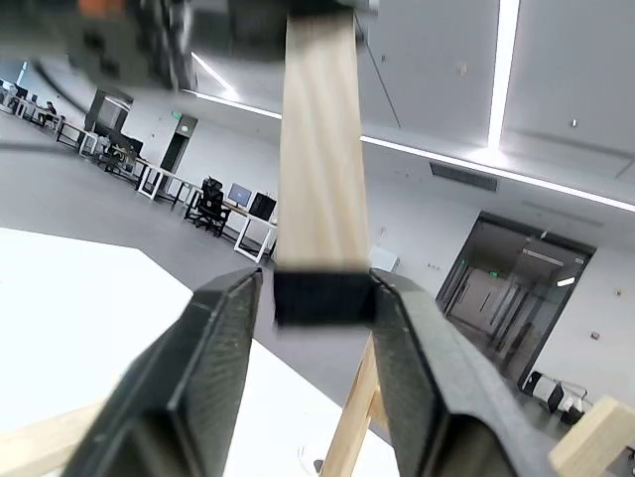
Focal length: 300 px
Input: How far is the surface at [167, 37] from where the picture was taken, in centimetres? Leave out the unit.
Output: 14.5
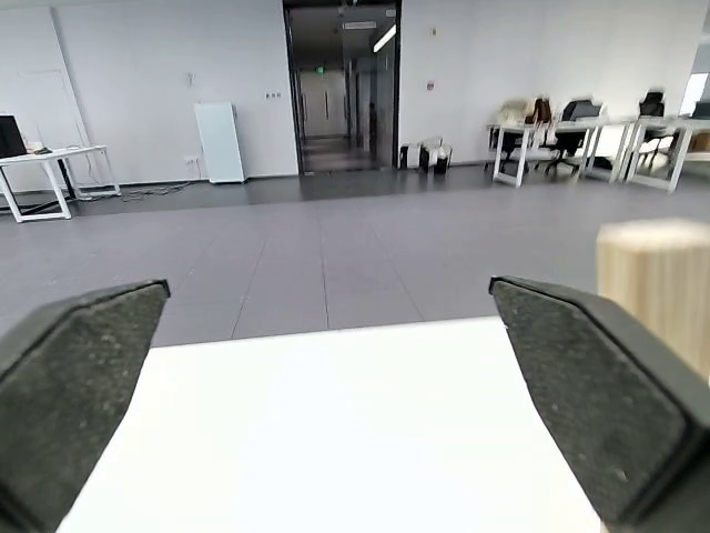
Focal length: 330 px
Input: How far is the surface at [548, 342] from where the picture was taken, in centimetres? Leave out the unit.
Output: 7.3
